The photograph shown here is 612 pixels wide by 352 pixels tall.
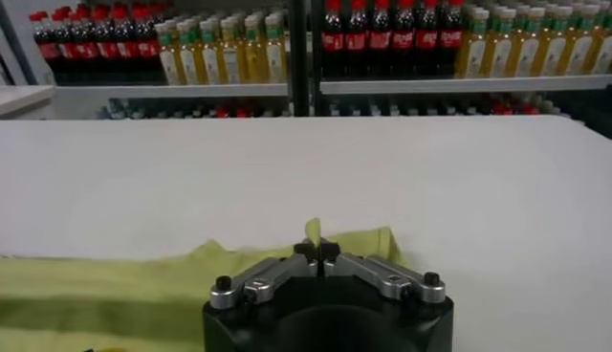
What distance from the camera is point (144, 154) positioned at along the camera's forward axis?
1.551 feet

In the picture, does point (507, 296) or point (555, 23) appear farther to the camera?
point (555, 23)

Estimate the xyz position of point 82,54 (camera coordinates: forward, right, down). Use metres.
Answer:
(1.062, -0.767, -0.424)

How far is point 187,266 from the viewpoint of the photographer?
27.2cm

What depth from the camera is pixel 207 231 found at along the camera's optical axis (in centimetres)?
32.2

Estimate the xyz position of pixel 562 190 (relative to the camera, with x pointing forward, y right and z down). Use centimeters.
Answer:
(35.8, 28.9, 1.3)

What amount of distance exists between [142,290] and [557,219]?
390 millimetres

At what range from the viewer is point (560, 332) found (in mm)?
218

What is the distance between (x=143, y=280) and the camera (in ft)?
0.842

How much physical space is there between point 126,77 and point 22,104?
1.172ft

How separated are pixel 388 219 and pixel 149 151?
0.370 m

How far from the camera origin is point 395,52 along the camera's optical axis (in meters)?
0.984

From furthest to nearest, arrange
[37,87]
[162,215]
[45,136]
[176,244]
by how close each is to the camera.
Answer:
1. [37,87]
2. [45,136]
3. [162,215]
4. [176,244]

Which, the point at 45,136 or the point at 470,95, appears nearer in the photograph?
the point at 45,136

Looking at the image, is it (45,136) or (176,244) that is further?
(45,136)

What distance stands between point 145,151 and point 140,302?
30.8 centimetres

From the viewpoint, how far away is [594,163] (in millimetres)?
408

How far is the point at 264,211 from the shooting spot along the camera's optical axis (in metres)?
0.346

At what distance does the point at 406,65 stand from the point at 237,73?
1.810 feet

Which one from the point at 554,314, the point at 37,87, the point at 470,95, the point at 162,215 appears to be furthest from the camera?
the point at 470,95

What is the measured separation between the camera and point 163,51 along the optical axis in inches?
40.98

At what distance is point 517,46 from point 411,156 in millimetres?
785

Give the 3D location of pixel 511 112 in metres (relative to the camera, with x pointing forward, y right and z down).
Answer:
(1.117, 0.715, -0.239)
